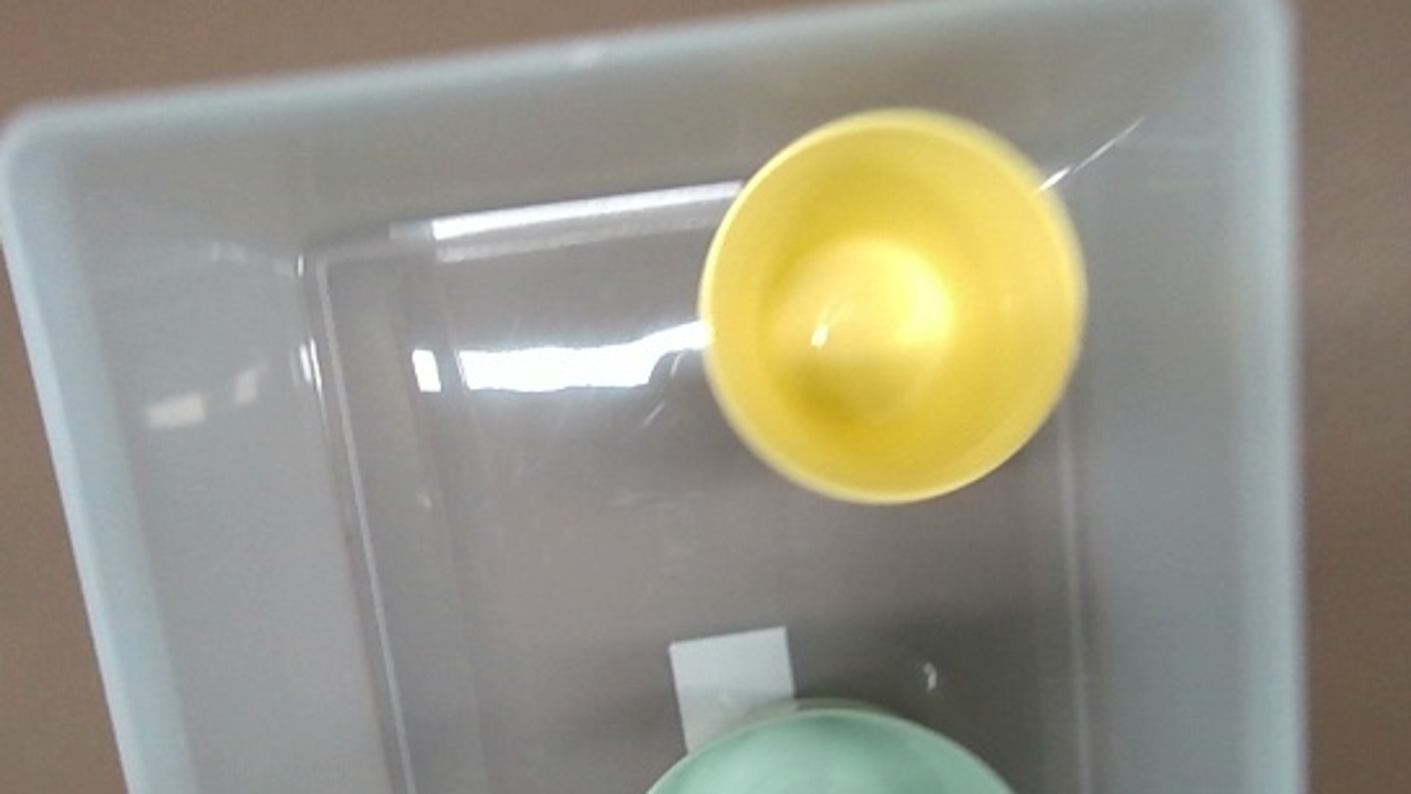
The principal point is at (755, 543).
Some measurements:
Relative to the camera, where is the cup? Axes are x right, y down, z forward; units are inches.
(1.5, -2.7, 11.2)
